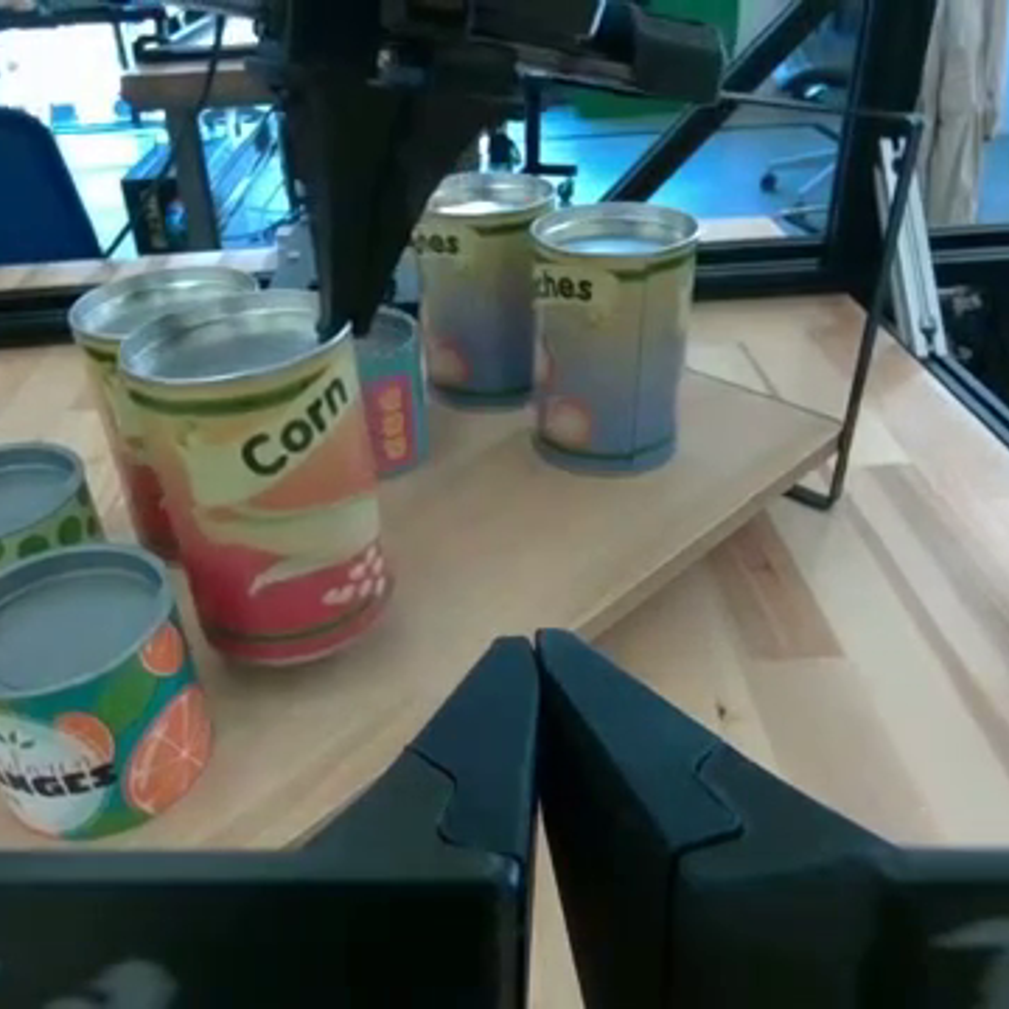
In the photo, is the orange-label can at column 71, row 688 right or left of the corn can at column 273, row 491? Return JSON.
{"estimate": "left"}
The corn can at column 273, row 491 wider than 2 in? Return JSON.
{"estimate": true}
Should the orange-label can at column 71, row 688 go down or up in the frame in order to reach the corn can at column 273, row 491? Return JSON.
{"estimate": "up"}
